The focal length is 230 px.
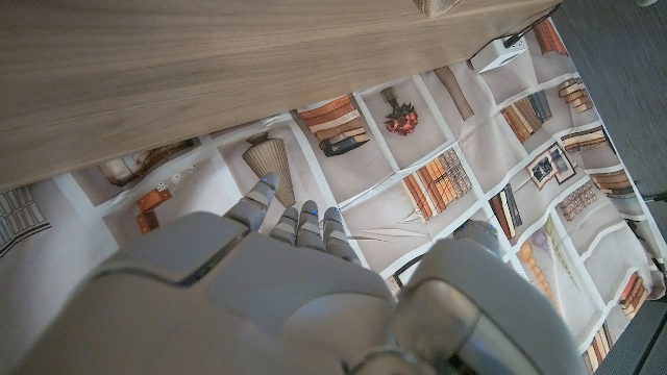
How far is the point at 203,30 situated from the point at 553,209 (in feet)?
2.836

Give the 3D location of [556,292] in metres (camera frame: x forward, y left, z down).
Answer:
(0.604, -0.568, 0.233)

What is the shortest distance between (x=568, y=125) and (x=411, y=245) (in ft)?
2.216

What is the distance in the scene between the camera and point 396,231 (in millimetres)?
494

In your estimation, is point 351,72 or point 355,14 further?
point 351,72

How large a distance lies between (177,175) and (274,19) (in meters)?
0.272

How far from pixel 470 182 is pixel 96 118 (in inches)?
26.91

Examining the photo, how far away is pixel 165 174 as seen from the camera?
37.3 cm

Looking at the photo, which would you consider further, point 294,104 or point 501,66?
point 501,66

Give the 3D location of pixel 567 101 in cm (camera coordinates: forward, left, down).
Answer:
(71.5, -70.8, -26.7)

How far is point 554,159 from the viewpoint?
683 millimetres

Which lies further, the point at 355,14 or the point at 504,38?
the point at 504,38

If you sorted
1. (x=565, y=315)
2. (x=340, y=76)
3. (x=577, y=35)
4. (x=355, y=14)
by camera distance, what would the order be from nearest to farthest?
1. (x=355, y=14)
2. (x=340, y=76)
3. (x=565, y=315)
4. (x=577, y=35)

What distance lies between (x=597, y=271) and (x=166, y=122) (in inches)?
42.20

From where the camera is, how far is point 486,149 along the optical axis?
24.12 inches

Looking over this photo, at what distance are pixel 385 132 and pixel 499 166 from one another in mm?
339

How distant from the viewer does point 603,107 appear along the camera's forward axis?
4.508 ft

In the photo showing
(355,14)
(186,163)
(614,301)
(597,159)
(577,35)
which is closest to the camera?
(355,14)

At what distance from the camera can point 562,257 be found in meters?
0.628

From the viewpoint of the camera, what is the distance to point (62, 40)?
0.592 feet

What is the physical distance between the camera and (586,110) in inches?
27.81

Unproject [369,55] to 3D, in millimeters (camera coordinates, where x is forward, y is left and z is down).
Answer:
(405, -55, -225)

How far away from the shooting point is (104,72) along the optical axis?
0.219 m
